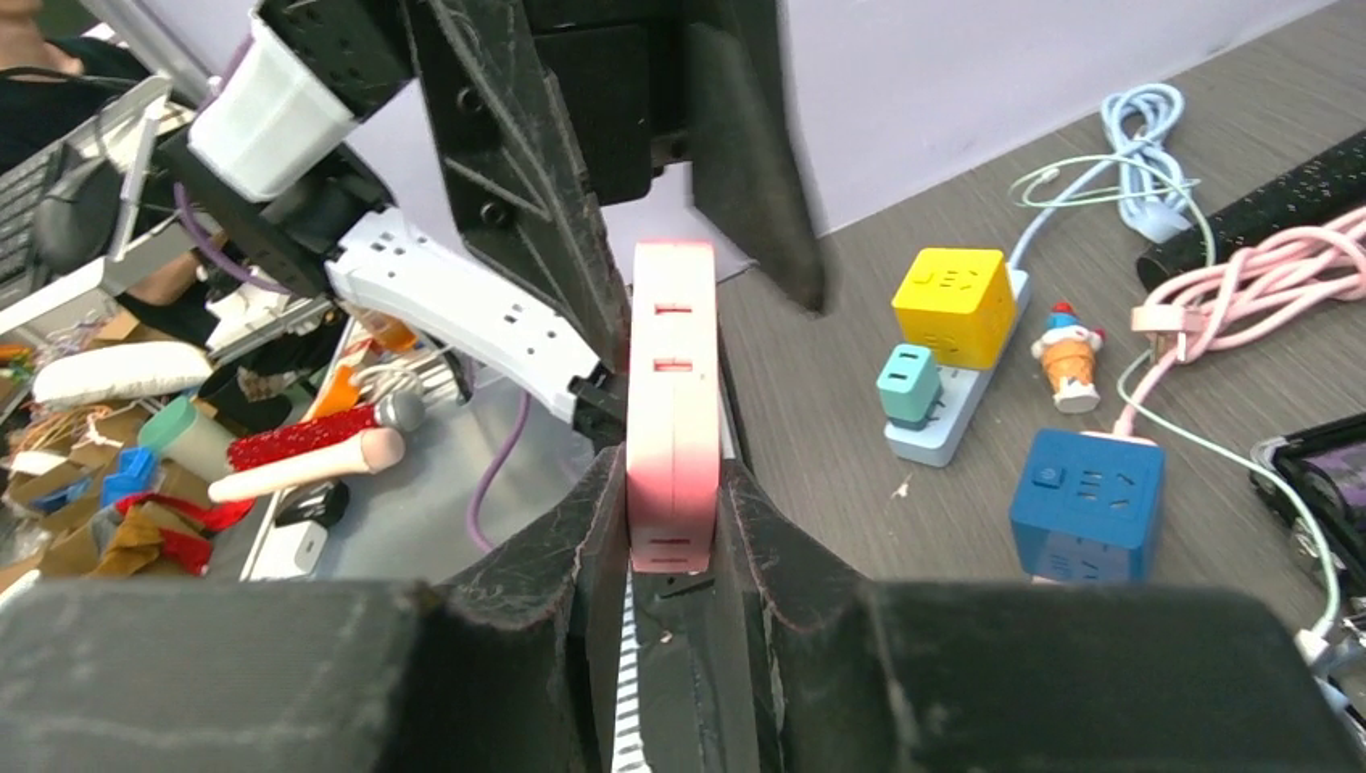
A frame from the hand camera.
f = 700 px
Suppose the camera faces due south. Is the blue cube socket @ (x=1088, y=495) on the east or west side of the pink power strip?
west

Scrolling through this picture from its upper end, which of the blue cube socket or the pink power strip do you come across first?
the pink power strip

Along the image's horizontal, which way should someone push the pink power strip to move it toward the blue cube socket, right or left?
right

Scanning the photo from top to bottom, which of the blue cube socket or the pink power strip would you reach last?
the blue cube socket

